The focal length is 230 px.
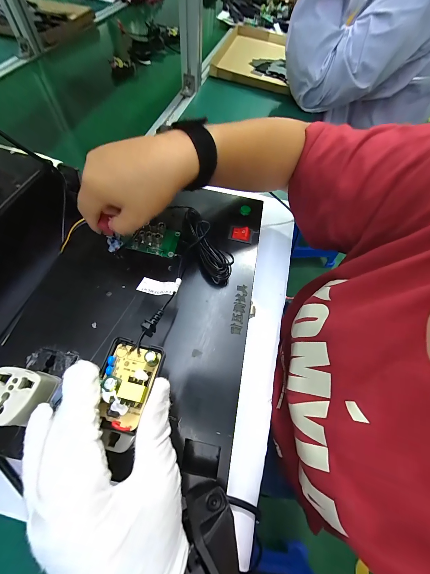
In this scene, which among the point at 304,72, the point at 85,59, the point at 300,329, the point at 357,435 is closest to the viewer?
the point at 357,435

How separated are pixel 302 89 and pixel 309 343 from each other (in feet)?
2.069

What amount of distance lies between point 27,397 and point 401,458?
0.275 m

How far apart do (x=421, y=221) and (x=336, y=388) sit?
16.2cm

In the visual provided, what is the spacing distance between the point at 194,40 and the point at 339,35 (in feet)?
1.030

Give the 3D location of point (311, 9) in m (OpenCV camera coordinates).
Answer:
(0.190, -0.545, 0.459)

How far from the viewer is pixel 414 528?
150mm

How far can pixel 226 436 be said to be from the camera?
20.1 cm

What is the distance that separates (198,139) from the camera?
20.3 cm

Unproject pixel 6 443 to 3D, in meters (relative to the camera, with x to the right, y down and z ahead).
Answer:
(-0.165, 0.124, 0.185)

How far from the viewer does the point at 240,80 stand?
64.2cm

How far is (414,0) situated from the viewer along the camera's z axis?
0.410m

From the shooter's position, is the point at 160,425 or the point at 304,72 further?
the point at 304,72

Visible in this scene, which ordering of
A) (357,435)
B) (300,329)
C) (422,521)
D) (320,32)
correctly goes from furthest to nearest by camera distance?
(320,32), (300,329), (357,435), (422,521)

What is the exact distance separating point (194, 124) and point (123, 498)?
0.263 metres

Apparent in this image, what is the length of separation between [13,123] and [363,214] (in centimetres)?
108.8

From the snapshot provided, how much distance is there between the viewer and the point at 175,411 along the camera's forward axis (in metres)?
0.209

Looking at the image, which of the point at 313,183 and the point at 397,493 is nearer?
the point at 397,493

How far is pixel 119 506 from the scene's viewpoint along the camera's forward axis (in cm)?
12.4

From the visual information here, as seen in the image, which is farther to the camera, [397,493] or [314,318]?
[314,318]

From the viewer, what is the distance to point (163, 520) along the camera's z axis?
0.133 metres

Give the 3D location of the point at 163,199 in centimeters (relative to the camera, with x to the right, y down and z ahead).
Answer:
(-4.6, -7.8, 21.0)

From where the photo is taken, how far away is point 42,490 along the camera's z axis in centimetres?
12.1
